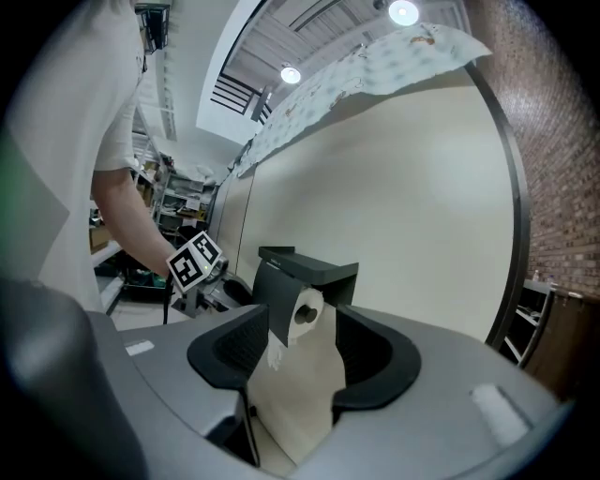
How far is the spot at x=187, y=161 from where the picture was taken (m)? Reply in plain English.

Close to 2.407 m.

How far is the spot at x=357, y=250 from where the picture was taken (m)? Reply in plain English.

Close to 0.241 m.

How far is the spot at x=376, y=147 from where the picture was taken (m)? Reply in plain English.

Close to 0.229 m.

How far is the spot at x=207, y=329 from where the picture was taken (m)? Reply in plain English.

Close to 0.060 m.

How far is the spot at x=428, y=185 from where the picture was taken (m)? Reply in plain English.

Close to 0.160 m.

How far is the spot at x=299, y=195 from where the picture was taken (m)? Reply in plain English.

Close to 0.390 m.

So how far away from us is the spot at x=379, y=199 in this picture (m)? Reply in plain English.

Maybe 0.221 m.

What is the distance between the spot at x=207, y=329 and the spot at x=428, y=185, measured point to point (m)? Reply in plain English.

Around 0.290 m, point to point.

